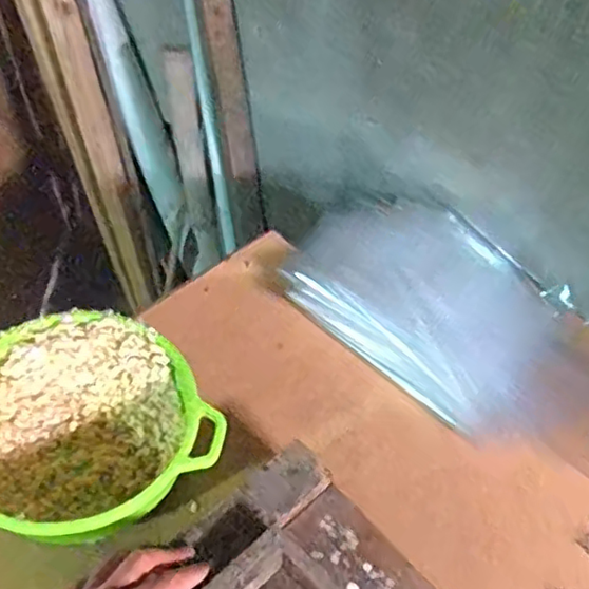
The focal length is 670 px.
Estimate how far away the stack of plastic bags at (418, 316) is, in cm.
79.2
